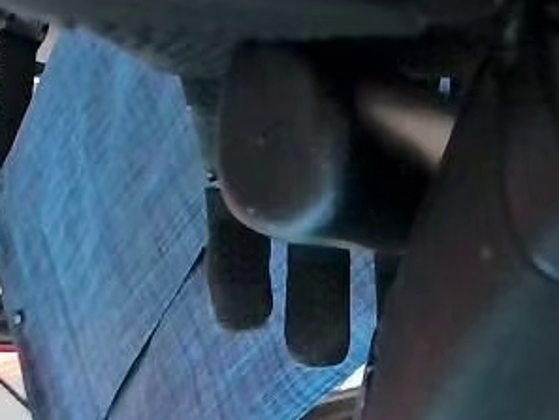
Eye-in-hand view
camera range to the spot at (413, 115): 6.4 centimeters
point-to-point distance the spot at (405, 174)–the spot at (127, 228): 38.0 centimeters
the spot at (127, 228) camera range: 42.5 centimeters
